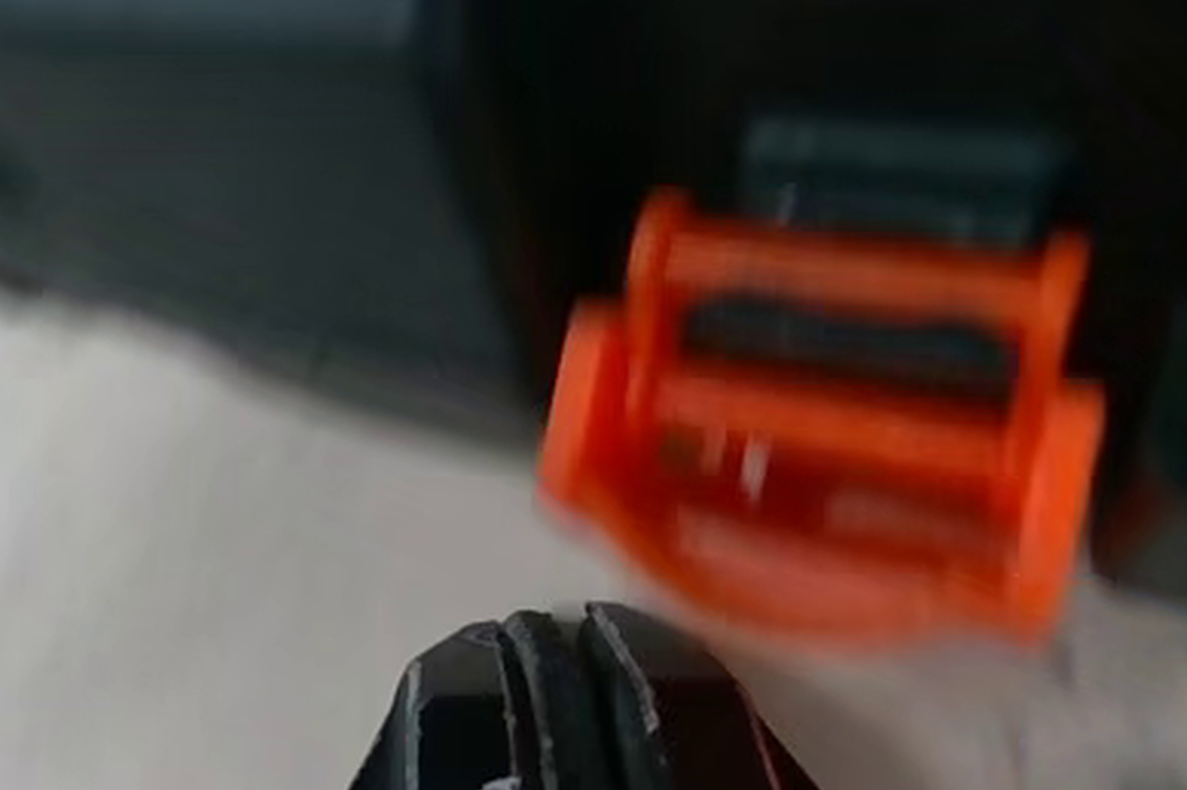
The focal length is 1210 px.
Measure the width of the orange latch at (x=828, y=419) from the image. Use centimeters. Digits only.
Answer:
2.9
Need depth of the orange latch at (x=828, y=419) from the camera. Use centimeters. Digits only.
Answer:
6.6
